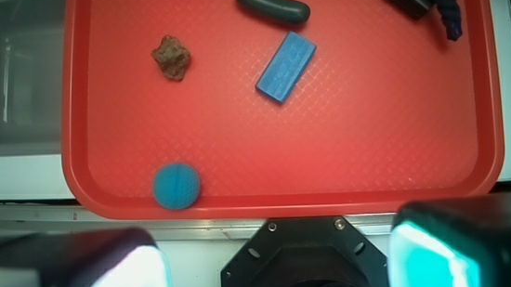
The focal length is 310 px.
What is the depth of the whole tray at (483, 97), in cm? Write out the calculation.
True size ≈ 40.6 cm
Edges: (64, 65), (496, 65)
Apparent size = 496 - 64 = 432 px
Depth = focal length × true size / apparent size = 310 × 40.6 / 432 = 29.1 cm
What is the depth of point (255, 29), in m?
0.29
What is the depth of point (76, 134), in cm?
27.2
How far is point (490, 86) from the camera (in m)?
0.28
